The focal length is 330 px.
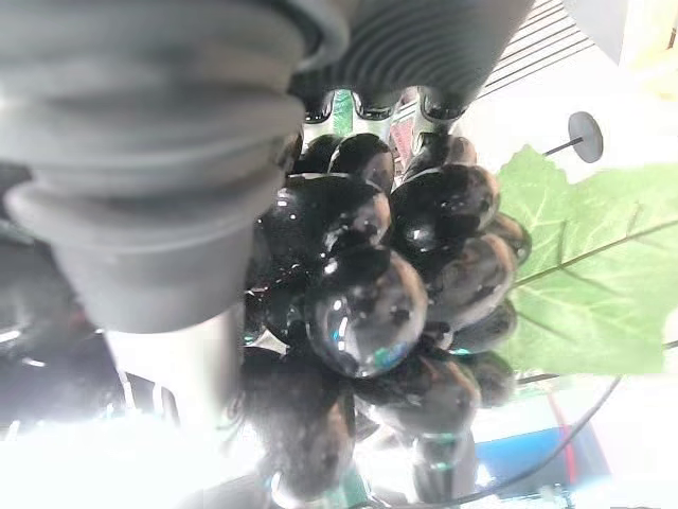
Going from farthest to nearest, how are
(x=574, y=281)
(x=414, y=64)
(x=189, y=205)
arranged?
(x=574, y=281) > (x=414, y=64) > (x=189, y=205)

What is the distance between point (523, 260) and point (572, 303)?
0.231 feet

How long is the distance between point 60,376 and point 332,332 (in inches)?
2.38

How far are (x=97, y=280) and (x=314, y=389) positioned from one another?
0.166 ft

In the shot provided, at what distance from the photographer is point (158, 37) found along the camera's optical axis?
0.04m

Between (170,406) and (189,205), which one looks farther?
(170,406)

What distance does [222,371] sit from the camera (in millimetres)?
75

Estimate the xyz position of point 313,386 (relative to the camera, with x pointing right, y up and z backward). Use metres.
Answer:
(-0.002, -0.028, -0.081)

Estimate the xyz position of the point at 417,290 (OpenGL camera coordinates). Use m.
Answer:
(0.021, -0.004, -0.074)

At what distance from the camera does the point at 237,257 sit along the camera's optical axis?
6.3 cm

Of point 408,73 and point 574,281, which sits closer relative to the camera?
point 408,73

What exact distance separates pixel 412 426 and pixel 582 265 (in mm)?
132

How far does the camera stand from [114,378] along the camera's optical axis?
0.08 m

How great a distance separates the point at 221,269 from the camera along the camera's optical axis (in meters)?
0.06

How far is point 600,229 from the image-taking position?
158mm

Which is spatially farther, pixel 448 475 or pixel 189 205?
pixel 448 475

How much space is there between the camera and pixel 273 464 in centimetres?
7.9

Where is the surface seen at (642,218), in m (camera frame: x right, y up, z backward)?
(0.146, 0.024, -0.152)

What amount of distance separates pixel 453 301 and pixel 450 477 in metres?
0.05

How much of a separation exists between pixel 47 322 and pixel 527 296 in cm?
18.5

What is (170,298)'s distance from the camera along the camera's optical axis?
6.0cm

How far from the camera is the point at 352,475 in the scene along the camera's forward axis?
10.0 cm

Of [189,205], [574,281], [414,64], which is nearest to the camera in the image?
[189,205]
